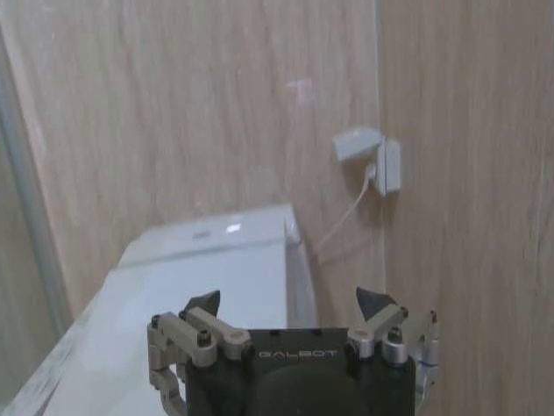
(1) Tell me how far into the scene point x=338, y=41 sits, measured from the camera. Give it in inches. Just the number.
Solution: 31.5
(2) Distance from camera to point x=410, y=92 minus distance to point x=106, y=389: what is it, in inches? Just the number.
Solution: 6.7
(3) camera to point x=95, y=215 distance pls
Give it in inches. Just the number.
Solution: 35.0
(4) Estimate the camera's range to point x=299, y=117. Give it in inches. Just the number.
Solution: 33.0
